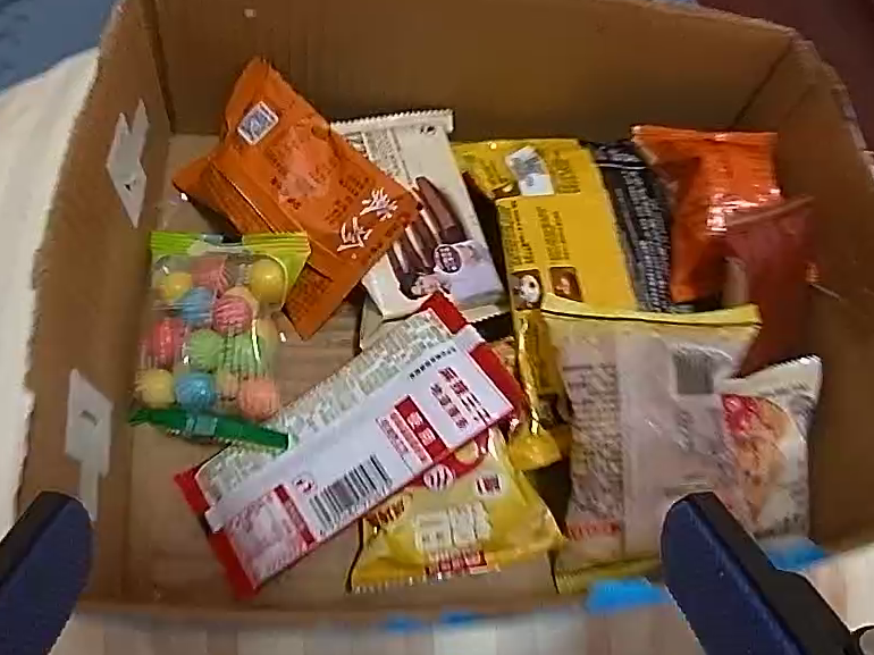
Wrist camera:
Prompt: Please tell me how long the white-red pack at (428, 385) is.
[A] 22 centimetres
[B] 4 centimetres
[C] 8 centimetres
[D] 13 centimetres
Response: [D]

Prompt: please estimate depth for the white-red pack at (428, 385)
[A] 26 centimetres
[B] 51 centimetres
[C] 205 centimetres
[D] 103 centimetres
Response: [A]

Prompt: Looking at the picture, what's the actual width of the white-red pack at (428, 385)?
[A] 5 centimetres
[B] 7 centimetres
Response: [A]

